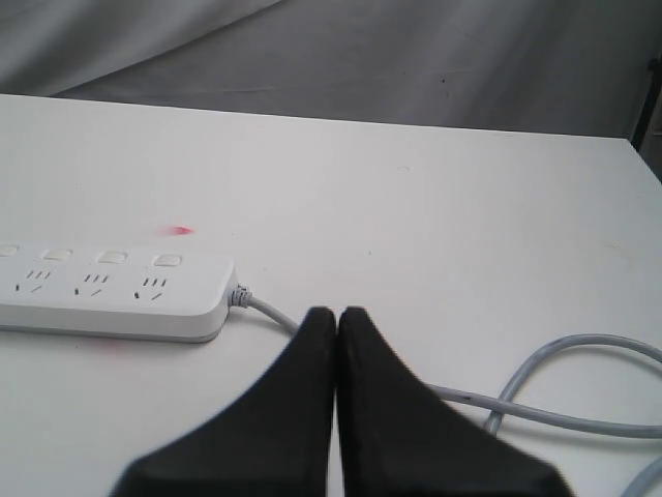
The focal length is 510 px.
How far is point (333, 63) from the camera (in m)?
1.177
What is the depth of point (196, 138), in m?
0.632
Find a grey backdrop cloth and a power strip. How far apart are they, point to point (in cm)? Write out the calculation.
Grey backdrop cloth: pixel (557, 66), depth ≈ 113.4 cm
Power strip: pixel (148, 294), depth ≈ 34.9 cm
Gap across the image ≈ 74.1 cm
Depth gap = 113.4 - 34.9 = 78.5 cm
Straight-line distance = √(gap across the image² + depth gap²) = √(74.1² + 78.5²) = 107.9 cm
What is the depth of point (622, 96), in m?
1.141
